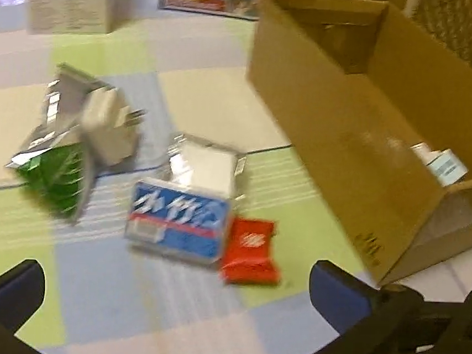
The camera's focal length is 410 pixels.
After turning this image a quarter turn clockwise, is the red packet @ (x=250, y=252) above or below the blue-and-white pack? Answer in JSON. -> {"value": "below"}
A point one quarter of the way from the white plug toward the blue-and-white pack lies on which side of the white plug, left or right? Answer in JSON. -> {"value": "right"}
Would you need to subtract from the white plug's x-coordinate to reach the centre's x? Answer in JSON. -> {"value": "no"}
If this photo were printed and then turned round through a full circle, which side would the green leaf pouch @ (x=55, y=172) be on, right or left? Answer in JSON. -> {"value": "left"}
